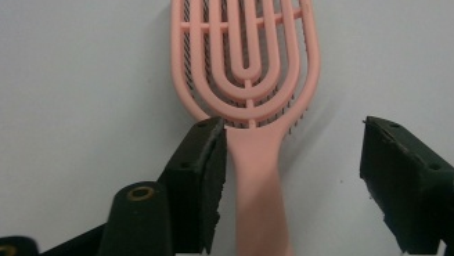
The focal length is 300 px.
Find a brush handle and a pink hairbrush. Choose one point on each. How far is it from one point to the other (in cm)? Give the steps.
Brush handle: at (263, 245), depth ≈ 12.4 cm
Pink hairbrush: at (245, 58), depth ≈ 15.5 cm
Difference in the image plane ≈ 8.4 cm
Depth difference = 15.5 - 12.4 = 3.1 cm
Total distance = √(difference in the image plane² + depth difference²) = √(8.4² + 3.1²) = 9.0 cm
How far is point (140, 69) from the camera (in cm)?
18.6
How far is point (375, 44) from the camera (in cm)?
19.5
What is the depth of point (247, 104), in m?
0.15
